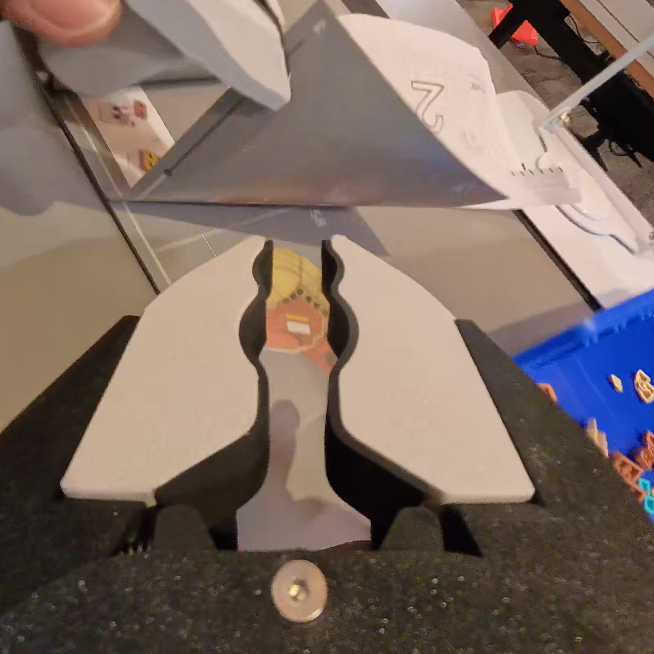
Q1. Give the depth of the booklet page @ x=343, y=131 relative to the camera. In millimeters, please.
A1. 149 mm.

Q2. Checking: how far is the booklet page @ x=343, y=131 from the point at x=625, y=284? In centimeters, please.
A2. Roughly 31.4 cm in a straight line.

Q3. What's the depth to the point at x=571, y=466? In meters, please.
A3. Around 0.073 m.

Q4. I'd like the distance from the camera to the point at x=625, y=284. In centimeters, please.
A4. 36.8 cm.

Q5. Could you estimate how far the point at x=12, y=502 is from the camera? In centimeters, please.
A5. Estimated at 6.2 cm.

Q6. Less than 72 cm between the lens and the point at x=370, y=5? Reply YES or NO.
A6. YES.

